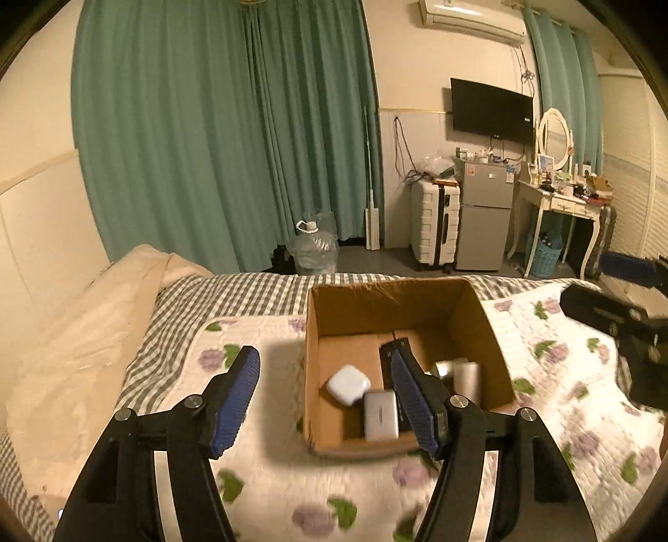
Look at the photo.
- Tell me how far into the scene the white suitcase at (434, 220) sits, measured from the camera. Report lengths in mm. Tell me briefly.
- I'd say 1532mm.
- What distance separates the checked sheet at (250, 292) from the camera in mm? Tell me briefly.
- Depth: 506mm.
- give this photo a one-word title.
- bedroom
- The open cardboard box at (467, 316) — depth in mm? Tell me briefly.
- The camera is 310mm from the open cardboard box at (467, 316).
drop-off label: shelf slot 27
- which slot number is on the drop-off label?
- slot 27
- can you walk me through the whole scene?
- a cardboard box with a few small items in it sits on a bed with a floral quilt and checked bedding, with black gripper fingers in front of it. behind the bed are long green curtains, a white suitcase, a small grey fridge and a vanity table with an oval mirror. a tv and an air conditioner hang on the wall.
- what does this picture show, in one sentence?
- black gripper fingers are held over a bed where an open box holds some small white, silver and black objects.
